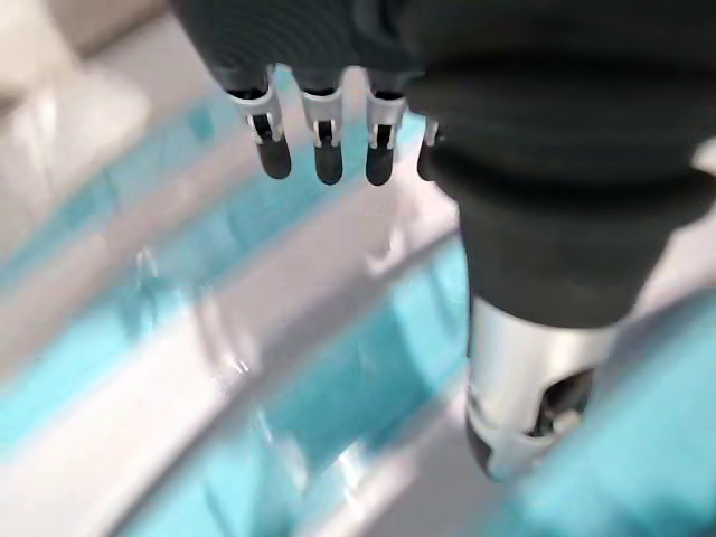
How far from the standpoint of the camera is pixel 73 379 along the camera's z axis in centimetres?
22.8

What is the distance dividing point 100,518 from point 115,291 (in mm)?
145

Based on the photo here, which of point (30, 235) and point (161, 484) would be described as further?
point (30, 235)

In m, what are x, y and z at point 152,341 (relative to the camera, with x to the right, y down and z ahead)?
(-0.131, 0.030, 0.226)

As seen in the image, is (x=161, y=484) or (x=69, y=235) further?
(x=69, y=235)

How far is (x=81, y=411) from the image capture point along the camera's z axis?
21.6cm

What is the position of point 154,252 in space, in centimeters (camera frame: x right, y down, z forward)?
(-14.9, -3.3, 26.1)

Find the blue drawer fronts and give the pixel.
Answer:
[336, 393]

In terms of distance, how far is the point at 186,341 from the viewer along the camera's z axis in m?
0.220

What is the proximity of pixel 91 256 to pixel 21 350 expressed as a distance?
0.270ft

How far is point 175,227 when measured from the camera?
0.876ft

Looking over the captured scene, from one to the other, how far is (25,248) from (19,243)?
0.052ft

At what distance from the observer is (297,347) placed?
0.202 meters

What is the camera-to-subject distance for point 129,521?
0.183m

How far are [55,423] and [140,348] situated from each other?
66mm

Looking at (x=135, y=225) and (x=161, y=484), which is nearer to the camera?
(x=161, y=484)

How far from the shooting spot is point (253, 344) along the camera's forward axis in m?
0.208

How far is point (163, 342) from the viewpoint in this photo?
0.223 metres
